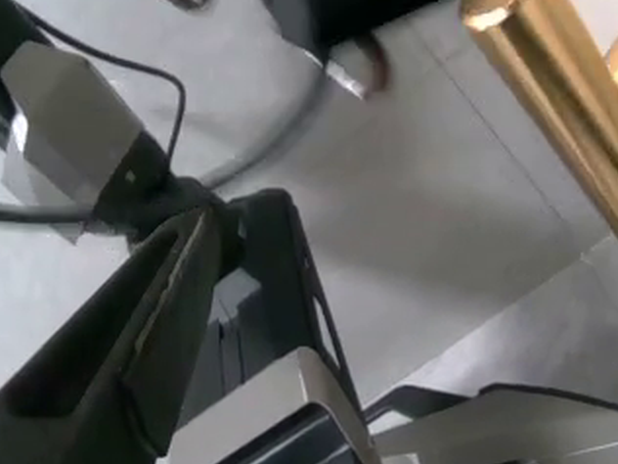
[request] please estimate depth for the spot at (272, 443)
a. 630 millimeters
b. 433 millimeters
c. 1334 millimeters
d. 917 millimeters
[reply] b
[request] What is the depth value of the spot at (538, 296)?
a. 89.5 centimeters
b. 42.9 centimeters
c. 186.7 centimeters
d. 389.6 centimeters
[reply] a
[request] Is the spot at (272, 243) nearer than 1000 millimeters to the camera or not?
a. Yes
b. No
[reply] a
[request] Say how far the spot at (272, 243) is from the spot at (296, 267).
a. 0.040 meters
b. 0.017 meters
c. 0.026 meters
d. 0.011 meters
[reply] a
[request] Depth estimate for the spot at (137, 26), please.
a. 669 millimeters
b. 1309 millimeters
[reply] a
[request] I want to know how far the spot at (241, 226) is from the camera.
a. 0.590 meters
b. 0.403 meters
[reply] a
